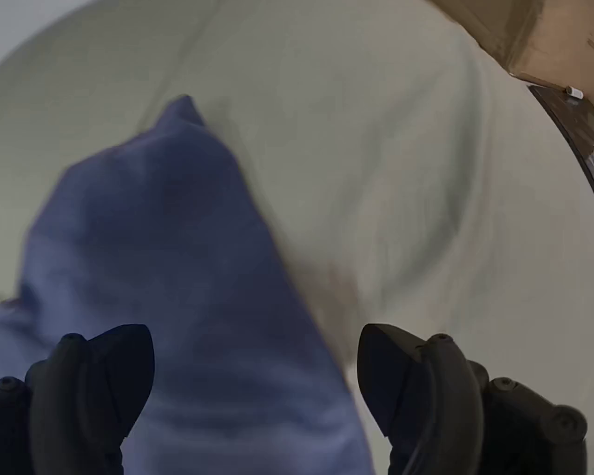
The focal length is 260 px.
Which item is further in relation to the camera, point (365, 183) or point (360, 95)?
point (360, 95)

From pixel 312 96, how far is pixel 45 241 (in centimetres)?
23.2

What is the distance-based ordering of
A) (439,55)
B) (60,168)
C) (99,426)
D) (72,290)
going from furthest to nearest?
(439,55)
(60,168)
(72,290)
(99,426)

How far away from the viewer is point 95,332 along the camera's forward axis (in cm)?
12.2

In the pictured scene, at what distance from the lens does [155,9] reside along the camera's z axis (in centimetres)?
25.5

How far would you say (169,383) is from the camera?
0.378 feet

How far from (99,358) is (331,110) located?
19.4cm

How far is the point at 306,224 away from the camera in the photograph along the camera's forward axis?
14.8cm

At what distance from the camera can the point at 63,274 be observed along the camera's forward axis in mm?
128

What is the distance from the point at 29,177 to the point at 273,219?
0.25 meters

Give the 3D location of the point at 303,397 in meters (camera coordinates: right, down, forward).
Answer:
(0.006, 0.079, 0.117)

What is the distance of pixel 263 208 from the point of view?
15.1 cm

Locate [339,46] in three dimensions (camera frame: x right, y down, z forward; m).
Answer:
(0.047, -0.176, 0.204)

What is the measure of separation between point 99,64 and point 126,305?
30.0cm

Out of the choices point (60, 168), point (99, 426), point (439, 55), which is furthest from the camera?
point (439, 55)

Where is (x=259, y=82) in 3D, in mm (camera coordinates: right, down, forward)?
(-27, -124, 186)

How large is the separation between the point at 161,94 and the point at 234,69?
68 mm

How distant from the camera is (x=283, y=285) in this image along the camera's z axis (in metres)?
0.13

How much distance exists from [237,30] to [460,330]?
0.32 meters

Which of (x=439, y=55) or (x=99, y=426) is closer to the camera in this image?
(x=99, y=426)

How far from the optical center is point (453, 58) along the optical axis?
20.8cm

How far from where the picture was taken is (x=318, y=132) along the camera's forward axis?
169 millimetres

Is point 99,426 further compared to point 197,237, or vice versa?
point 197,237
